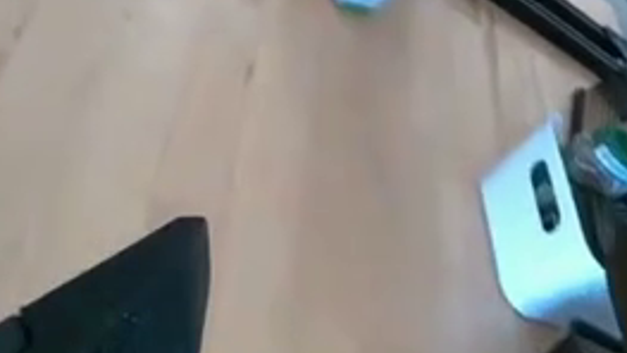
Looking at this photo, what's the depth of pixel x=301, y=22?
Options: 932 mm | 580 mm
580 mm
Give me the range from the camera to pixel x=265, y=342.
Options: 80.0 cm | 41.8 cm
41.8 cm
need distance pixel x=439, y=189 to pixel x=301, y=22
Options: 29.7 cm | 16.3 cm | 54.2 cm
16.3 cm
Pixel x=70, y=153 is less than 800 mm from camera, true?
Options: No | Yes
Yes
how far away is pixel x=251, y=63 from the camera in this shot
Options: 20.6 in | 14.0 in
20.6 in
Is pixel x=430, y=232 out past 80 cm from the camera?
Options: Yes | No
No
